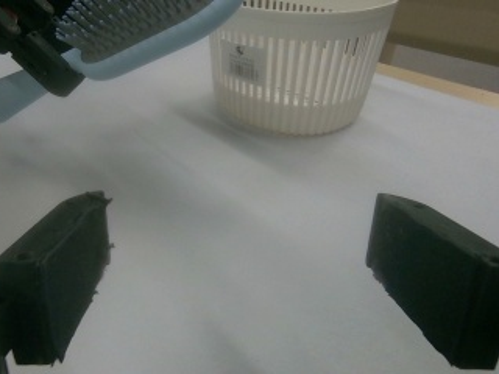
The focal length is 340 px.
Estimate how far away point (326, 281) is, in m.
0.191
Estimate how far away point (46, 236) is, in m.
0.070
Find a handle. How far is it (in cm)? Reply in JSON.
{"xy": [2, 97], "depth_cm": 24.0}
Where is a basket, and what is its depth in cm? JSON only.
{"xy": [295, 49], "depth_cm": 25.7}
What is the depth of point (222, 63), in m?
0.301
